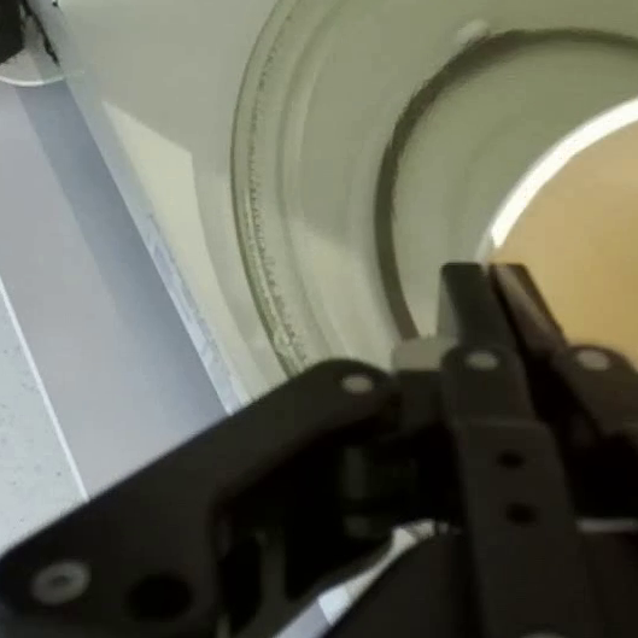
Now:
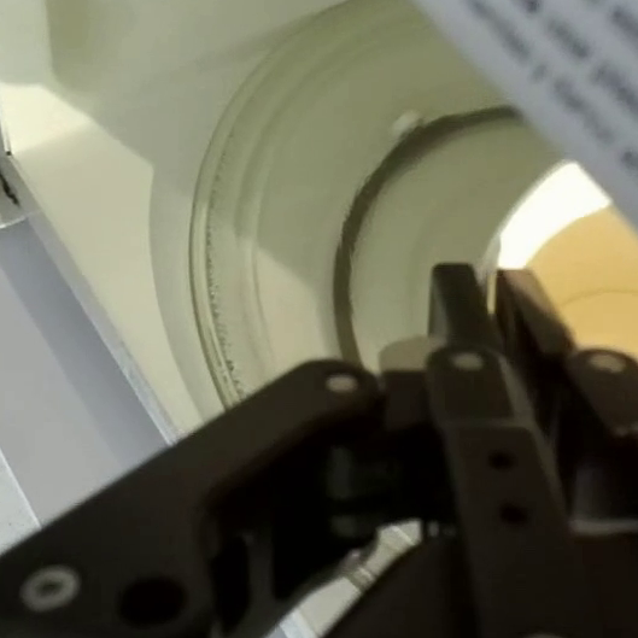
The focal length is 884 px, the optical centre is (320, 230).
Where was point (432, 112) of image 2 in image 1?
[501, 24]
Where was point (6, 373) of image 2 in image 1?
[27, 235]
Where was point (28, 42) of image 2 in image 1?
out of view
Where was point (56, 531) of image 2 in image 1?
on the gripper
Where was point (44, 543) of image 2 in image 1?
on the gripper
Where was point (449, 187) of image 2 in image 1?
[509, 104]
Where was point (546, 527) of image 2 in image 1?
on the gripper
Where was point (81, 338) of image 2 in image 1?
[107, 211]
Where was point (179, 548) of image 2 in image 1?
on the gripper
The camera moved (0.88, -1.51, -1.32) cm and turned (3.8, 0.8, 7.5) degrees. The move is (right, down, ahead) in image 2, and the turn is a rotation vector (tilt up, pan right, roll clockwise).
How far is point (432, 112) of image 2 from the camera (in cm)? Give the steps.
Match in image 1: (501, 24)
Lens distortion: small
Without the rotation = (501, 24) rotated by (-3.8, -0.8, -7.5) degrees = (462, 65)
Disparity in y = 65 - 112 = -47 px
Pixels from centre = 65 - 230 = -165 px
Depth = (focal length * move down - pixels from centre * move ahead) / disparity = (884 * (-1.51) - (-165) * (-1.32)) / (-47) = (-1334.84 - 217.8) / (-47) = -1552.64 / (-47) = 33.0 cm
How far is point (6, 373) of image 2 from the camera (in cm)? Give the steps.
Match in image 1: (27, 235)
Lens distortion: small
Without the rotation = (27, 235) rotated by (-3.8, -0.8, -7.5) degrees = (19, 333)
Disparity in y = 333 - 373 = -40 px
Pixels from centre = 333 - 230 = 103 px
Depth = (focal length * move down - pixels from centre * move ahead) / disparity = (884 * (-1.51) - 103 * (-1.32)) / (-40) = (-1334.84 - (-135.96)) / (-40) = -1198.88 / (-40) = 30.0 cm
